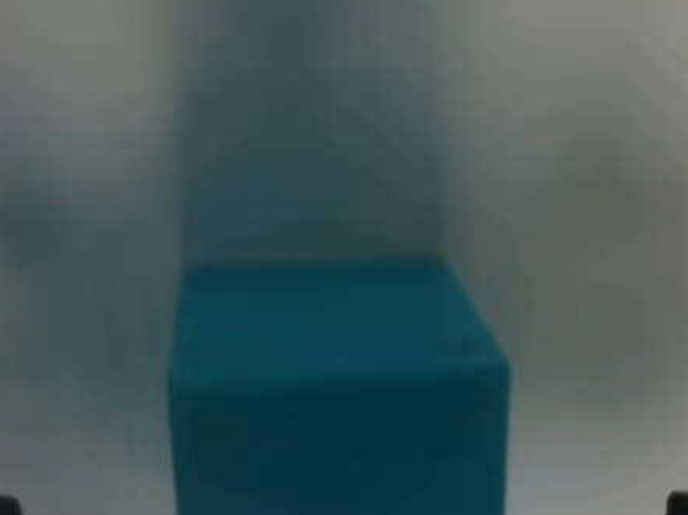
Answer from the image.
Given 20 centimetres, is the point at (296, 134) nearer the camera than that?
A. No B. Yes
B
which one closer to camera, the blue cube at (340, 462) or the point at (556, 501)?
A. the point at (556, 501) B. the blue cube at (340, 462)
B
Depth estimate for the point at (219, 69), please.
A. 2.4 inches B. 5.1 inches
B
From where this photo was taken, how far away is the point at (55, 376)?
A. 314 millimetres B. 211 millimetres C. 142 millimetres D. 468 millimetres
C
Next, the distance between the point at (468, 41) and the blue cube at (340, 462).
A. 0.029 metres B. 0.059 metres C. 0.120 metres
B
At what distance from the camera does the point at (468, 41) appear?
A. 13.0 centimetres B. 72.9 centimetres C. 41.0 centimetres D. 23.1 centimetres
A
